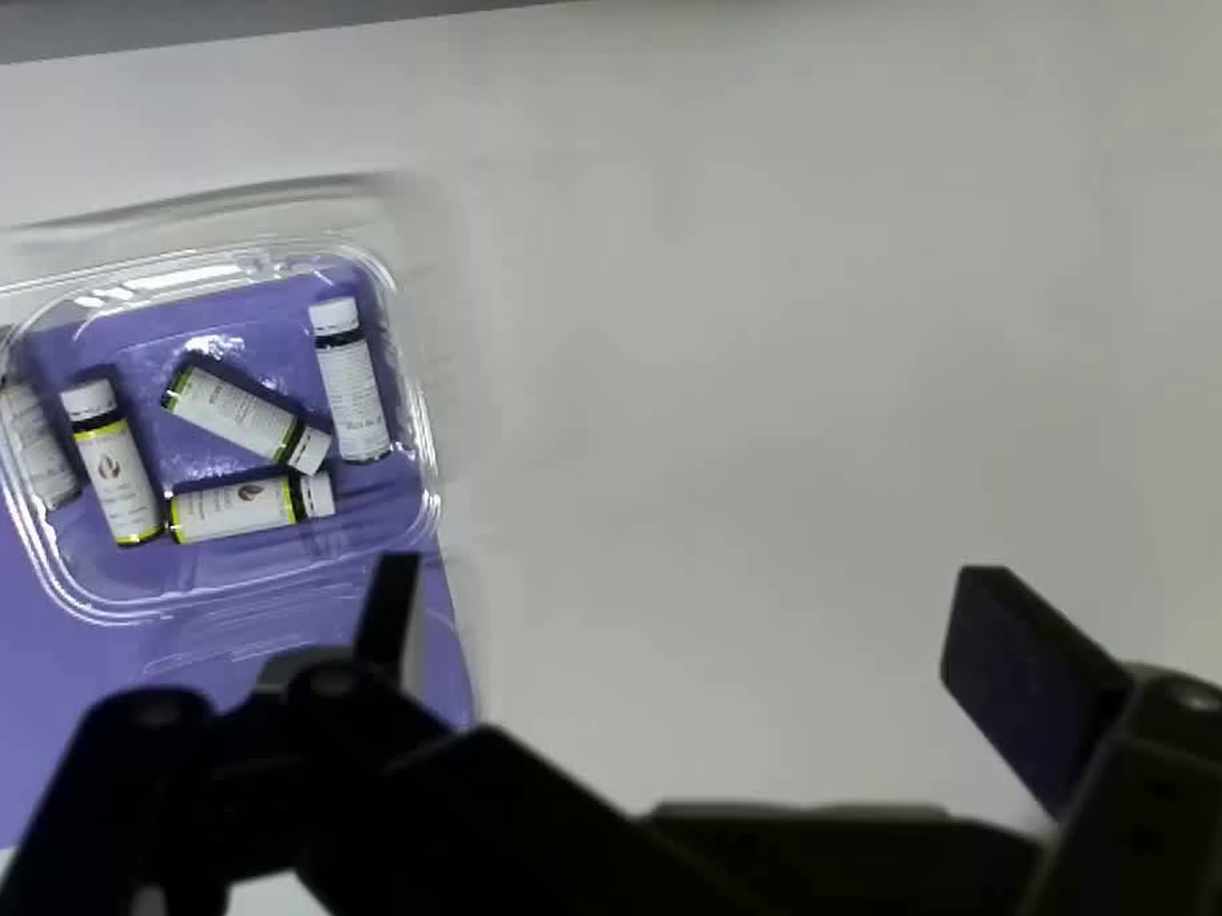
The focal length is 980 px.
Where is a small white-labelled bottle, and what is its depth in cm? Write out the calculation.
Pixel: (107, 449)
Opposite edges: (83, 382), (145, 541)
Size in the image = sqrt((145 - 83)**2 + (541 - 382)**2) = 171 px
Real size ~ 7.9 cm
Depth = focal length * real size / size in the image = 980 * 7.9 / 171 = 45.3 cm
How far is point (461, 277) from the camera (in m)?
0.48
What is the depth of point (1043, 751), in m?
0.13
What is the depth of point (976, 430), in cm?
56.8
